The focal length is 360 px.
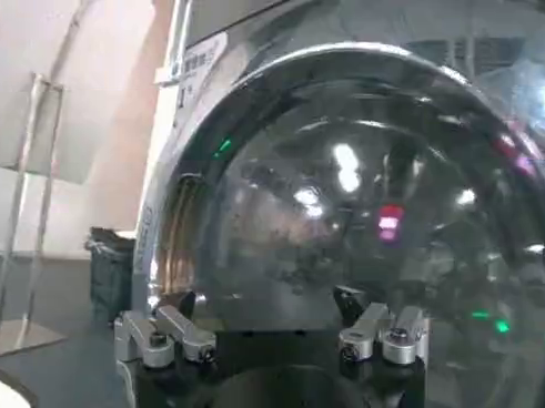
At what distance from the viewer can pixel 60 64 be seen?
1475 mm

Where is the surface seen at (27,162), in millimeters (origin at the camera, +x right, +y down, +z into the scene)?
(-1036, -176, 1452)

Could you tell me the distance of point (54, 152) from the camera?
1583 millimetres

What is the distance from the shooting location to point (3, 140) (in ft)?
4.527

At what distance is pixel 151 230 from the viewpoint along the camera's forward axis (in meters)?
0.469

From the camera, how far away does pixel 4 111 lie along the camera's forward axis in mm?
1346

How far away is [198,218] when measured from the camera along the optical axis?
1.572 feet

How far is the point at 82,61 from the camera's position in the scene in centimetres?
155.6

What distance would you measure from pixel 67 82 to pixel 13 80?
23.2cm

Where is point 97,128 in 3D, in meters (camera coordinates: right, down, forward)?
(-0.899, -0.389, 1.795)

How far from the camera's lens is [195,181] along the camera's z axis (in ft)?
1.528

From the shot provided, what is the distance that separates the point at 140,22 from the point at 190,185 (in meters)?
1.641

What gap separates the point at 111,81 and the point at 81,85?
17.1cm

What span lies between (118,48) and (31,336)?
136.0 centimetres
